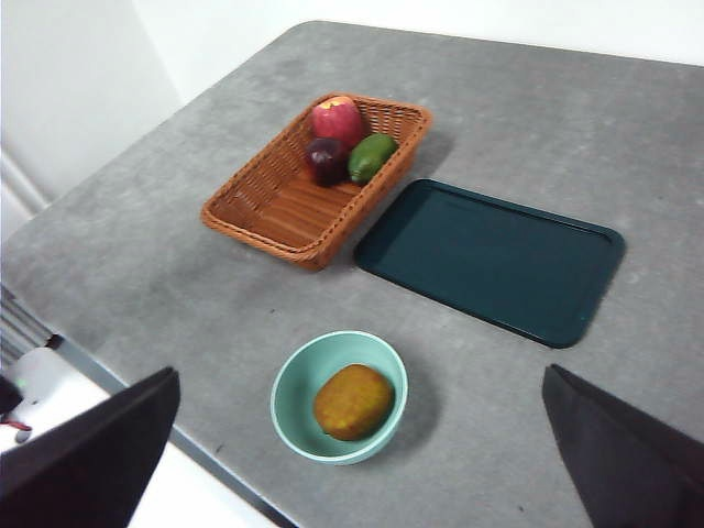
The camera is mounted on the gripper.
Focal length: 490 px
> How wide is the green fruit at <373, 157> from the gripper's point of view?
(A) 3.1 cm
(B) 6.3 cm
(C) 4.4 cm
(C) 4.4 cm
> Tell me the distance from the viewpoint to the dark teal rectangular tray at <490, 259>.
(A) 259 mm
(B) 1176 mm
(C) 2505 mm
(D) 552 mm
(D) 552 mm
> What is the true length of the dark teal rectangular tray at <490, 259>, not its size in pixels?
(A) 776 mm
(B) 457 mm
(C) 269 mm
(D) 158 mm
(C) 269 mm
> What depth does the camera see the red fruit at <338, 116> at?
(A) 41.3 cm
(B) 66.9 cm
(B) 66.9 cm
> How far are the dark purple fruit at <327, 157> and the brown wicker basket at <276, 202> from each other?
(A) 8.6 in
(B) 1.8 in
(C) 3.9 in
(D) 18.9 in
(C) 3.9 in
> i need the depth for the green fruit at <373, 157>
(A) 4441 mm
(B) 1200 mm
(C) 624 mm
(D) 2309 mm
(C) 624 mm
